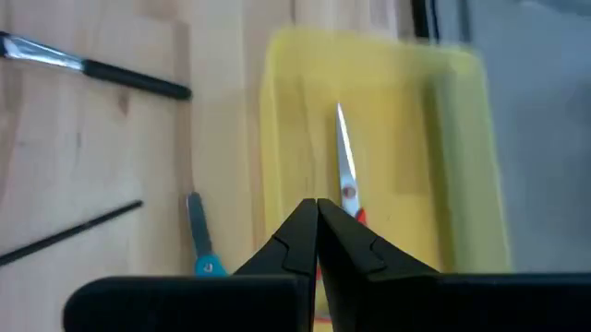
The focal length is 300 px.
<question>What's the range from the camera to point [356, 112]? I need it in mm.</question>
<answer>The camera is 281 millimeters from point [356, 112].</answer>
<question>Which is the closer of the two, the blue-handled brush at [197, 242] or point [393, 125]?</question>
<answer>Pretty sure it's the blue-handled brush at [197, 242].</answer>
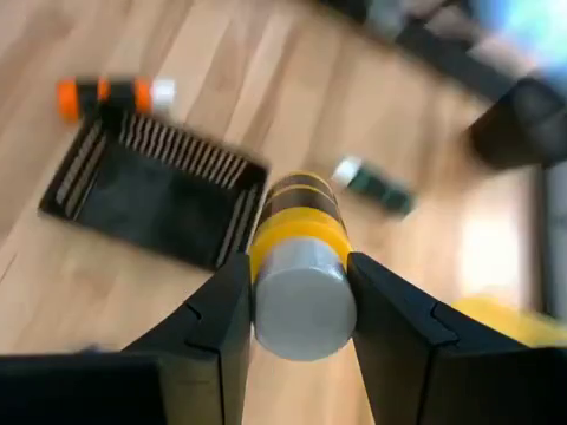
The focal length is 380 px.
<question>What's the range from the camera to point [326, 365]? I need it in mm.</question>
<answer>The camera is 373 millimeters from point [326, 365].</answer>
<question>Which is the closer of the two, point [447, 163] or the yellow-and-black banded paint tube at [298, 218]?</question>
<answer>Pretty sure it's the yellow-and-black banded paint tube at [298, 218].</answer>
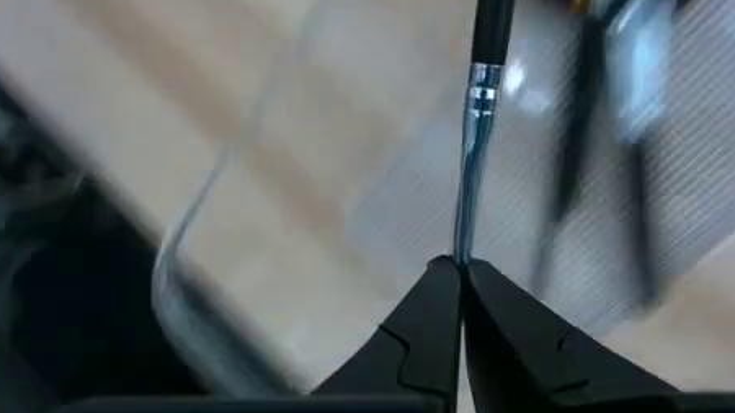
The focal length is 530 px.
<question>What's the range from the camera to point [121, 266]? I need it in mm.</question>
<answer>The camera is 322 millimeters from point [121, 266].</answer>
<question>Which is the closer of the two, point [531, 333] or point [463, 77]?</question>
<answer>Pretty sure it's point [531, 333].</answer>
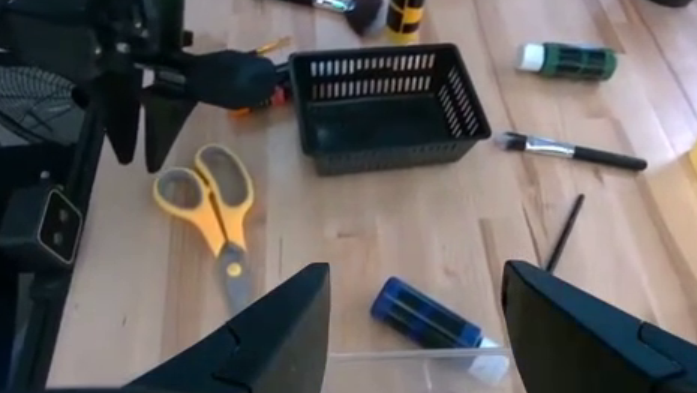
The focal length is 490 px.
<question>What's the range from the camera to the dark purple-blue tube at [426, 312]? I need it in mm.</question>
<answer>The camera is 337 millimeters from the dark purple-blue tube at [426, 312].</answer>
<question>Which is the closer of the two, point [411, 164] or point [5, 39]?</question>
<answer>Pretty sure it's point [5, 39].</answer>
